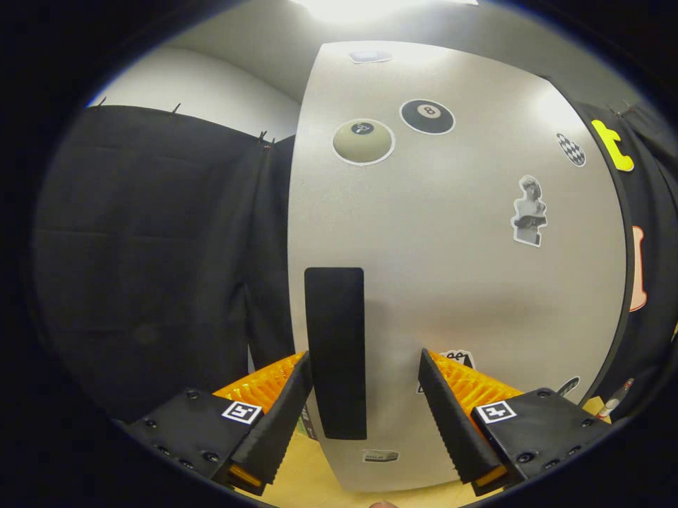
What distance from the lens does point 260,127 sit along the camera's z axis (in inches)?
59.49

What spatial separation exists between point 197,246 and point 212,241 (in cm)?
7.2

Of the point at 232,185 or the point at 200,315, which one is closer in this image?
the point at 200,315

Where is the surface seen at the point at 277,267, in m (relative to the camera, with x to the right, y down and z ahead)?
(-0.241, 0.059, 0.886)

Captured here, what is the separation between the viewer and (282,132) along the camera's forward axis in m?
1.71

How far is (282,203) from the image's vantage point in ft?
3.12

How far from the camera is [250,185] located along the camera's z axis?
40.74 inches

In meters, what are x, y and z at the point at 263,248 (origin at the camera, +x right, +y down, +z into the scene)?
(-0.318, -0.027, 0.931)

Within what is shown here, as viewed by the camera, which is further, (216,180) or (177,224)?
(216,180)

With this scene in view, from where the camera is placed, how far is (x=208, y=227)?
0.85 metres

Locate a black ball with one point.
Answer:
(426, 117)

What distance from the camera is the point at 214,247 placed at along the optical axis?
85.2 cm

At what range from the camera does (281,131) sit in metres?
1.70

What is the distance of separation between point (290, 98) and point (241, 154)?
1.43 meters

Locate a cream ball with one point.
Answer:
(363,141)

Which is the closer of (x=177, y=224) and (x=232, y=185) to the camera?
(x=177, y=224)

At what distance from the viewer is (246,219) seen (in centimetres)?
97.8

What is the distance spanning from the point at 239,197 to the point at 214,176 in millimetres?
177

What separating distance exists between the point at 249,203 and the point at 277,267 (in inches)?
15.53
